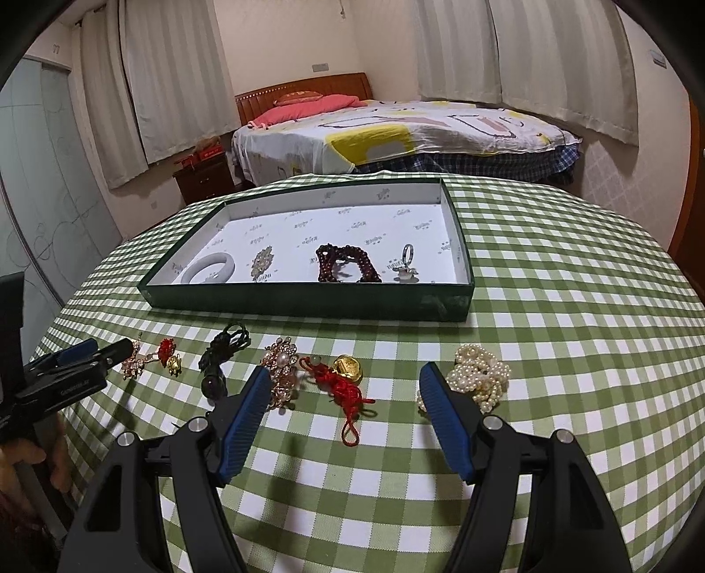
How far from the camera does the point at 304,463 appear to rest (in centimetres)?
12.7

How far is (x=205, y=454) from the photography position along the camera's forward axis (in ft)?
0.206

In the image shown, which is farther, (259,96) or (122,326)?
(259,96)

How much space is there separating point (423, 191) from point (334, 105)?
204.4 cm

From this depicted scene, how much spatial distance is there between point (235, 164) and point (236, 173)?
0.320 feet

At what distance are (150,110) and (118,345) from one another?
2493 millimetres

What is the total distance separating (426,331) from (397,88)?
270.2cm

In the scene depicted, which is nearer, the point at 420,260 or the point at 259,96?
the point at 420,260

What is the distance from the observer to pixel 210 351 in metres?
0.184

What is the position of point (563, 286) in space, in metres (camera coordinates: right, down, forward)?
(0.198, -0.015, 0.183)

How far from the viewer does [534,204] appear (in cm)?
30.1

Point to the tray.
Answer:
(445, 207)

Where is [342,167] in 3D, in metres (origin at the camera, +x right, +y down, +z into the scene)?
(-0.002, -0.295, 0.538)

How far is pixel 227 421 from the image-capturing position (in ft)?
0.249

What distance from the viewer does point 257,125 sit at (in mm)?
1755

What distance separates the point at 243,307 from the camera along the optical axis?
0.720 ft

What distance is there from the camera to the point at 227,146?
1998mm

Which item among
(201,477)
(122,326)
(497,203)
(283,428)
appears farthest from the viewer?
(497,203)
